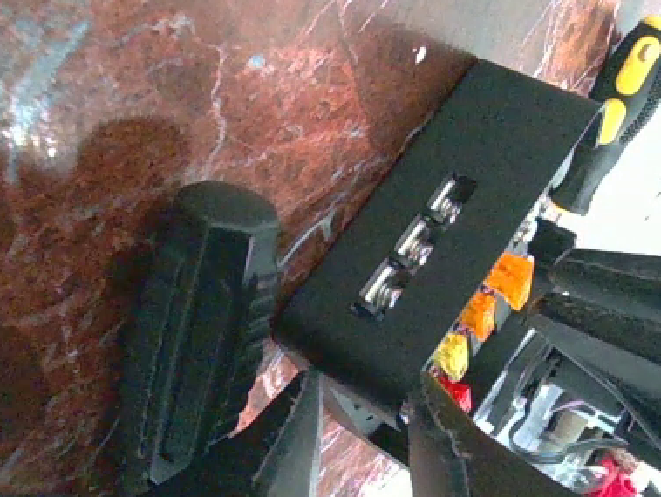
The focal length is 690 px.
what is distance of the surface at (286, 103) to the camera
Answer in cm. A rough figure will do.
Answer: Close to 11 cm.
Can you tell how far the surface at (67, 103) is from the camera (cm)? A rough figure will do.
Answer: Close to 8 cm.
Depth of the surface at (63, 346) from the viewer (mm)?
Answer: Maybe 97 mm.
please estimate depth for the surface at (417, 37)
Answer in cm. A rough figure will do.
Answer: Looks like 14 cm.
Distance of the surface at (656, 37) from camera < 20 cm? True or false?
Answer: False.
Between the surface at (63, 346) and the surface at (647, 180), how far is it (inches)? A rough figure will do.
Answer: I'd say 22 in.
